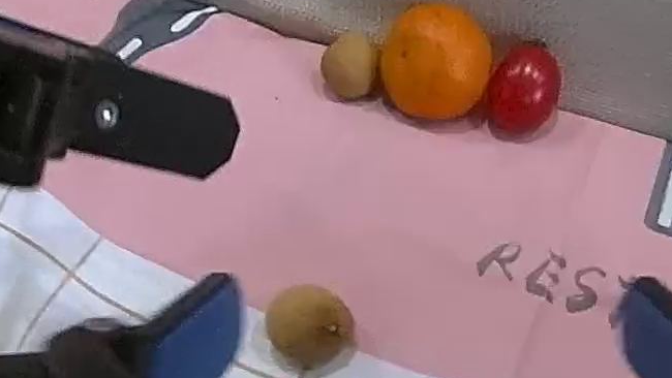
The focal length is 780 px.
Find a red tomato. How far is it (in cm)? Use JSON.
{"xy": [523, 92], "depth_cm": 30.5}
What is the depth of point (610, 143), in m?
0.31
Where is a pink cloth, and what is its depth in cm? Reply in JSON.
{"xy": [368, 203], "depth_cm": 28.9}
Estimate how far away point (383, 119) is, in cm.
32.0
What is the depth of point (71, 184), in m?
0.28
